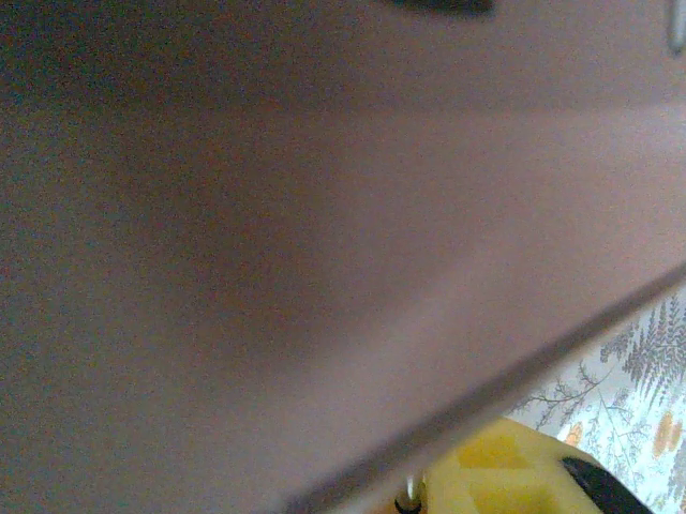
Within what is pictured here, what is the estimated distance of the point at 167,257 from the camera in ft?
0.280

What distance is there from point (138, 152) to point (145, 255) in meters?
0.020

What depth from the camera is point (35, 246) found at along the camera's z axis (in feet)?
0.241

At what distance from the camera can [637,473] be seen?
0.320m

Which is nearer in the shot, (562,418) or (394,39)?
(394,39)

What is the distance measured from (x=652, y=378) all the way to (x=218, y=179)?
0.350m

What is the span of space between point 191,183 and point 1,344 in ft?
0.144

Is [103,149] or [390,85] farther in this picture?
[390,85]

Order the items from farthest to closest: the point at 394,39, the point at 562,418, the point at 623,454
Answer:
the point at 623,454 → the point at 562,418 → the point at 394,39

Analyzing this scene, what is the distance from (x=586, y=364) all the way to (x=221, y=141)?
0.231 metres

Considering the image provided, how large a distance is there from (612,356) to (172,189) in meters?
0.269

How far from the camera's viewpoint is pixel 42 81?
72 mm

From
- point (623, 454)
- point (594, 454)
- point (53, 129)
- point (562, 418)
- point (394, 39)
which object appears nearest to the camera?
point (53, 129)

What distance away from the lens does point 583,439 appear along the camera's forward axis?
0.247 m

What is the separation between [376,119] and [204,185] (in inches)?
1.95

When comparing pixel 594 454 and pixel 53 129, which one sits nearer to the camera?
pixel 53 129

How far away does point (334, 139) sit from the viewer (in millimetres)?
105

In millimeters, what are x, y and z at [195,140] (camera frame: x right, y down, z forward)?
(-32, -24, 87)

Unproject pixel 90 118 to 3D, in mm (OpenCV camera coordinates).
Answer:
(-48, -26, 77)

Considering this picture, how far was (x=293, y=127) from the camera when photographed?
0.326 ft

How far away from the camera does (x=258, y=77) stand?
94 mm

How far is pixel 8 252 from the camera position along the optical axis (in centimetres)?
7.2

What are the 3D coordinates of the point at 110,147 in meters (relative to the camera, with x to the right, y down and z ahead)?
(-0.045, -0.021, 0.079)
